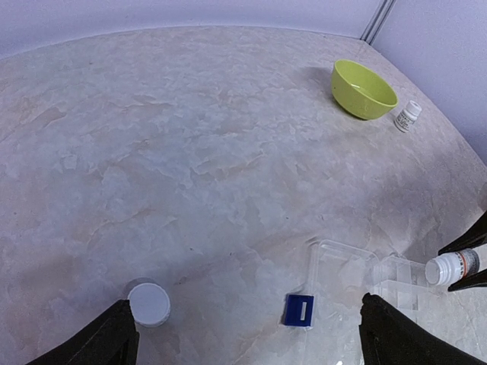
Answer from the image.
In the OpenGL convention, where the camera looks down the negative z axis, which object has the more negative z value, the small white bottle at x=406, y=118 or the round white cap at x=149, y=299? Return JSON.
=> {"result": "the small white bottle"}
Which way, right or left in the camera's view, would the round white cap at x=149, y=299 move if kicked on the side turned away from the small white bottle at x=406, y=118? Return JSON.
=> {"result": "right"}
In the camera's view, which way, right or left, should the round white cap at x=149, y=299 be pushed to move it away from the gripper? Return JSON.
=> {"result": "left"}
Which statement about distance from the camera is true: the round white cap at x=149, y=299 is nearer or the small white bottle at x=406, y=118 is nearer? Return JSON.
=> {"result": "the round white cap is nearer"}
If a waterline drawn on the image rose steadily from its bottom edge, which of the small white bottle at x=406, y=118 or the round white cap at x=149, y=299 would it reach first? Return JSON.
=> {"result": "the round white cap"}
